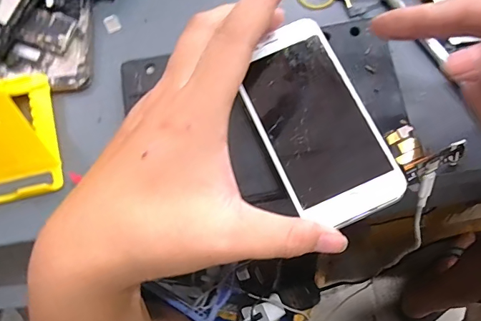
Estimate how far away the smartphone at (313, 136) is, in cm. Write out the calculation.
Edges: (263, 40), (364, 218)
Physical size across the line of sight ≈ 12.5 cm
Size in the image = sqrt((364 - 263)^2 + (218 - 40)^2) = 205 px
Focal length ≈ 410 px
Distance from the camera = focal length * physical size / size in the image = 410 * 12.5 / 205 = 25.0 cm
